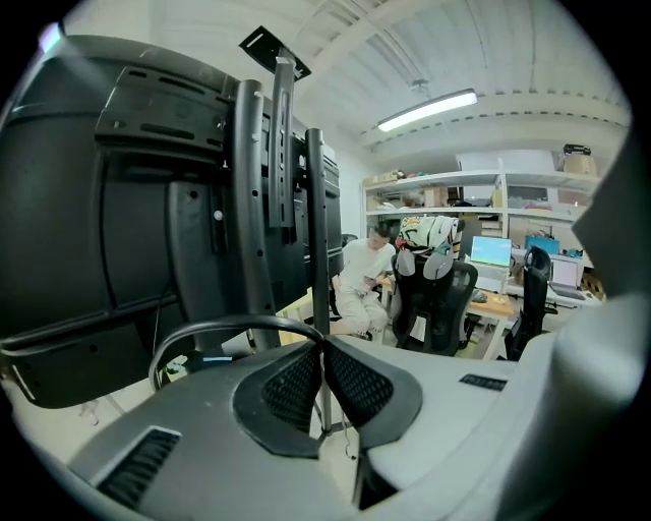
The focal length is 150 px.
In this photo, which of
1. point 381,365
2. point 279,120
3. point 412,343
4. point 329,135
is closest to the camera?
point 381,365

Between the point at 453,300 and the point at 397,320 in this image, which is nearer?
the point at 453,300

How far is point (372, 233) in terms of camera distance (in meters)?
1.44

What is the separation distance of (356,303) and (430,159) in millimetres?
3090

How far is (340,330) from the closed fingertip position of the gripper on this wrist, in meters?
1.32

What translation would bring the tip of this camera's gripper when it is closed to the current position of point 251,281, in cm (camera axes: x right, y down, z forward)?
(-12.2, -1.4, 11.9)

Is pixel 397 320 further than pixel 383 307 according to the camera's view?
No

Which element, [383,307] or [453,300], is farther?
[383,307]

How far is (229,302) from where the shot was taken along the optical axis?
27.8cm

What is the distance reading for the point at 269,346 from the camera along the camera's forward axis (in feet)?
0.78

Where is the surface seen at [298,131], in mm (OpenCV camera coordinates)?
(-99, -490, 502)

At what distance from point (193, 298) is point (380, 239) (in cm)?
144.4

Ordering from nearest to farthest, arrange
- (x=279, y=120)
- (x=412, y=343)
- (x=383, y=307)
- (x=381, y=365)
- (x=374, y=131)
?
1. (x=381, y=365)
2. (x=279, y=120)
3. (x=412, y=343)
4. (x=383, y=307)
5. (x=374, y=131)

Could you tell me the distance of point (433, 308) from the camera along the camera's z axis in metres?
0.80

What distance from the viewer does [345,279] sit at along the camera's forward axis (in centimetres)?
155.7

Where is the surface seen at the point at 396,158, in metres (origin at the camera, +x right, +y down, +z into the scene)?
(1.437, -1.956, 2.586)

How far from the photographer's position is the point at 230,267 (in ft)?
0.92

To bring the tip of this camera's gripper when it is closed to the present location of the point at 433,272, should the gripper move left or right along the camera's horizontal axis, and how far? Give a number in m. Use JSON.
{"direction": "right", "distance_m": 0.502}

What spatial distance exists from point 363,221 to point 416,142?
1829mm

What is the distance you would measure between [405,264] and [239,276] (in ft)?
2.50

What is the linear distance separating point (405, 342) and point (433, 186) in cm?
229.7

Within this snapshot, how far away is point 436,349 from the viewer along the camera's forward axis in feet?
2.53

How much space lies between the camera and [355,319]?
1.26 metres

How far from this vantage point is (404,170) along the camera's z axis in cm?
298.2

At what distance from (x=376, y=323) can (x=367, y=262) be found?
0.60 m

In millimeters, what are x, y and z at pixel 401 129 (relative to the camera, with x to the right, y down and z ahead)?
(1417, -2325, 2161)

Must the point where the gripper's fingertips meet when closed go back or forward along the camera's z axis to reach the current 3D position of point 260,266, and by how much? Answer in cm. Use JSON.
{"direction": "forward", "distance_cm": 12.3}
